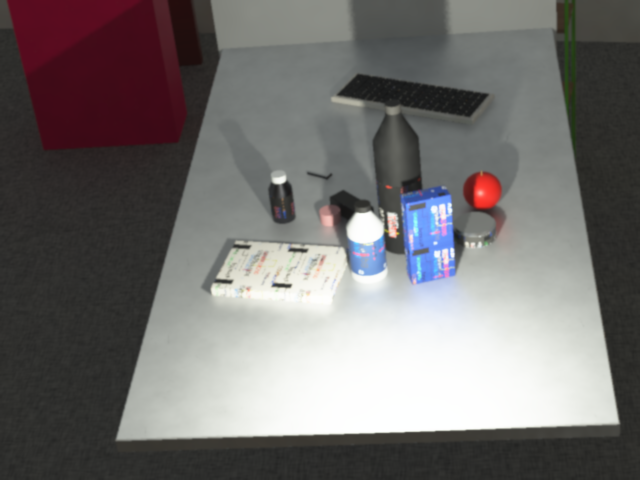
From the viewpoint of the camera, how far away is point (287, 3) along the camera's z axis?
11.386ft

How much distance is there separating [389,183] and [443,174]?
344 millimetres

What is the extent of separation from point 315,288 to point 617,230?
1656 mm

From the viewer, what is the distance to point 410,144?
257.9 cm

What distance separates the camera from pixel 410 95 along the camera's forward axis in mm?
3207

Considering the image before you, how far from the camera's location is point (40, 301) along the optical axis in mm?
4010

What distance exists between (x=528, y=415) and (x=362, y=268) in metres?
0.489

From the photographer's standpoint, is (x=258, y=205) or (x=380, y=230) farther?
(x=258, y=205)

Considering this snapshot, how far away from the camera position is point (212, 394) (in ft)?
7.899

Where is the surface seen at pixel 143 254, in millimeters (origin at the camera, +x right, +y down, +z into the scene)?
(-531, 44, 4160)

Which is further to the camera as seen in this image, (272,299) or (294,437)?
(272,299)

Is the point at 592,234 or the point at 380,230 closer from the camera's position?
the point at 380,230

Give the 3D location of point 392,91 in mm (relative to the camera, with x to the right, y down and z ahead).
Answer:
(169, -347, 3230)

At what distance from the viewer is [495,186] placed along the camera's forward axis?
2766 mm

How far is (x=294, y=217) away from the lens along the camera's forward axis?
2.845m

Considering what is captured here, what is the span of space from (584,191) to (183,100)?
145.9 cm

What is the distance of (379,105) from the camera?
10.464 ft
